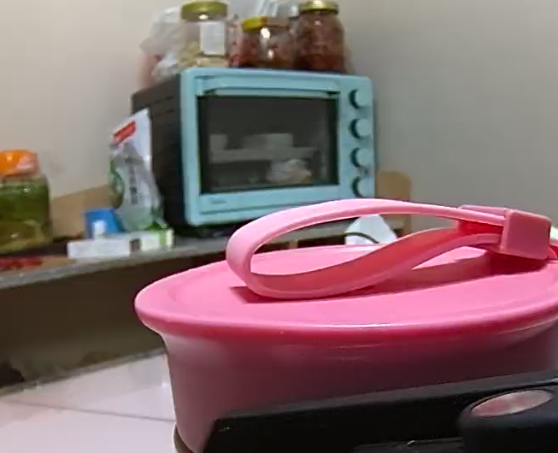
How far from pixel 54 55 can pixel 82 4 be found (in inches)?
4.99

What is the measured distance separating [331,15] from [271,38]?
0.532 ft

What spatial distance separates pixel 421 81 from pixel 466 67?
4.36 inches

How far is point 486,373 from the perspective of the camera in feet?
0.294

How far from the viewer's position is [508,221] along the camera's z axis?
0.410 ft

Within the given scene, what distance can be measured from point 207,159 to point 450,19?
53.9 centimetres

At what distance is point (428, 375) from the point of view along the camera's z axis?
0.089 metres

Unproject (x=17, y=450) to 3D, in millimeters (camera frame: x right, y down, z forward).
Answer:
(-178, 138, 383)

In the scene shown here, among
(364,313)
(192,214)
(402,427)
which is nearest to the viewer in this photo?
(402,427)

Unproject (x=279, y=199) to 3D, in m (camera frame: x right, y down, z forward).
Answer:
(-0.001, -0.052, 1.244)

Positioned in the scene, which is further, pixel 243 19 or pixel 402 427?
pixel 243 19

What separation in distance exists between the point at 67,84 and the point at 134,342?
1.797 feet

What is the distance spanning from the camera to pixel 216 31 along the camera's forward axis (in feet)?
3.812

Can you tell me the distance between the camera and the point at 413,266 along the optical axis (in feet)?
0.388

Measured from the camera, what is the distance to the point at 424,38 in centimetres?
124.1

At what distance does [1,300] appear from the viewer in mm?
1112

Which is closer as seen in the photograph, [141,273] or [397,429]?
[397,429]

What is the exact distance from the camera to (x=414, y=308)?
0.096 metres

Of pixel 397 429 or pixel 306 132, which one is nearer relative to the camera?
pixel 397 429

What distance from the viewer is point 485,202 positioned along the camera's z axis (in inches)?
45.52

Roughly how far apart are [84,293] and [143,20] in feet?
1.940

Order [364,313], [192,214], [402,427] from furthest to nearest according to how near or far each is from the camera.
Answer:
1. [192,214]
2. [364,313]
3. [402,427]

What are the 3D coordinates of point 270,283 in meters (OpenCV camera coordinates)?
(-0.002, 0.010, 0.113)
